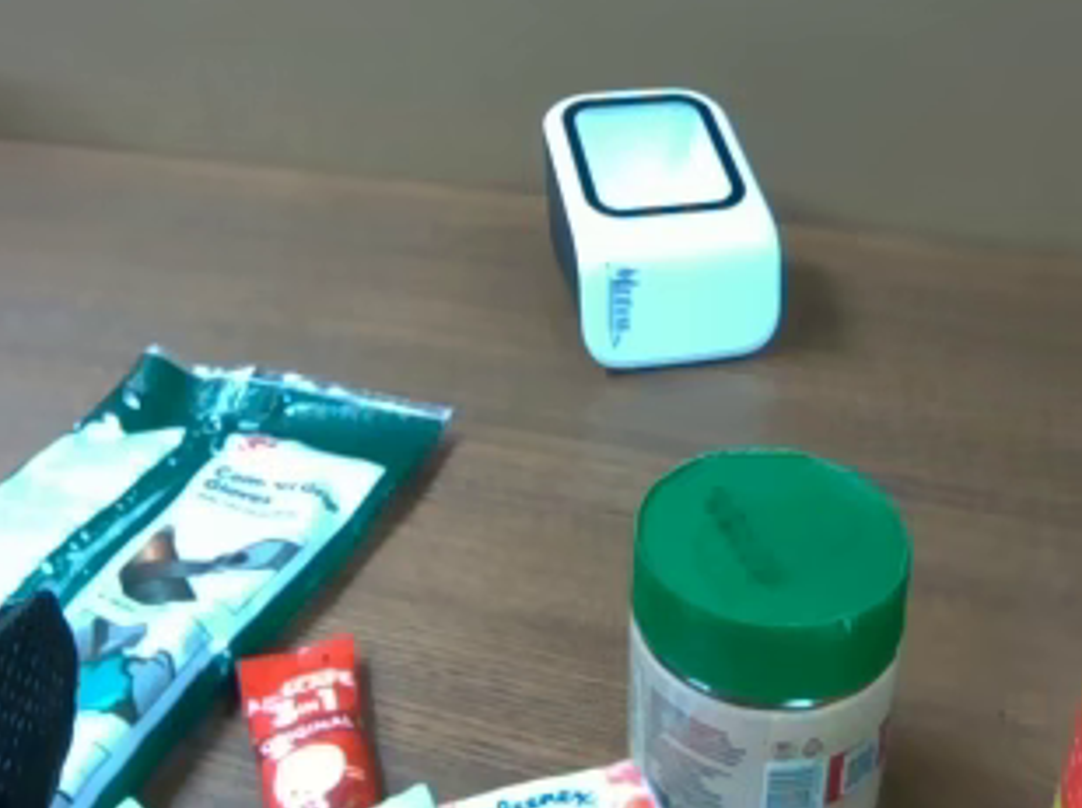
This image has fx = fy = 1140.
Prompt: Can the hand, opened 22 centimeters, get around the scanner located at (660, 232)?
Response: yep

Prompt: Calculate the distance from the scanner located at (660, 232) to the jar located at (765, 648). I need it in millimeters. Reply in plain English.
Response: A string stretched from the scanner located at (660, 232) to the jar located at (765, 648) would measure 260 millimeters.

